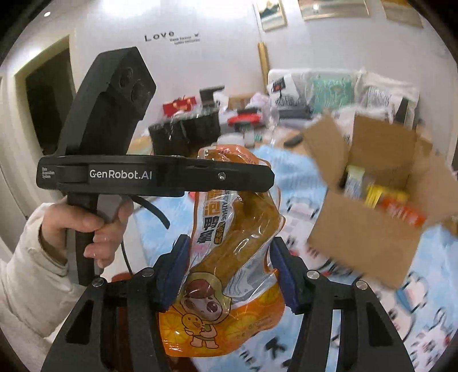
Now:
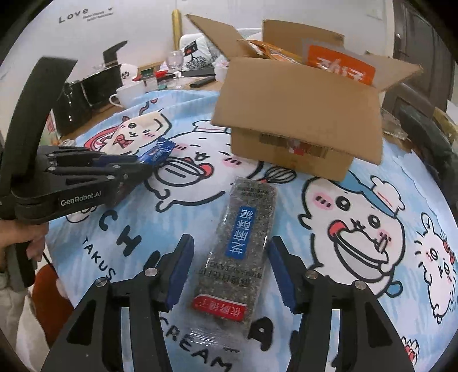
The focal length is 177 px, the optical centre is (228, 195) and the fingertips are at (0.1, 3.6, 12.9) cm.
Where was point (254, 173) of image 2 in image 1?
[323, 266]
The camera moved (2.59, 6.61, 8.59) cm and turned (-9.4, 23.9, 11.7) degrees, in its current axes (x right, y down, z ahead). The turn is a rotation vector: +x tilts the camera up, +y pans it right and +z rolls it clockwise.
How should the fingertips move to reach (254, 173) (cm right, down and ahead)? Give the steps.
Same point in image 1: (323, 266)
Lens distortion: too large to triangulate
Depth ~ 18.7 cm
Right of the camera = (x - centre x) * depth / focal length = (254 - 228) * 18.7 / 177 = 2.7 cm
Down from the camera = (y - centre y) * depth / focal length = (173 - 195) * 18.7 / 177 = -2.3 cm
Offset = (right, down, depth) - fingertips = (2.7, -2.3, 18.7) - (0.1, 3.6, 12.9) = (2.6, -5.9, 5.8) cm
Is that point where the fingertips would close? no
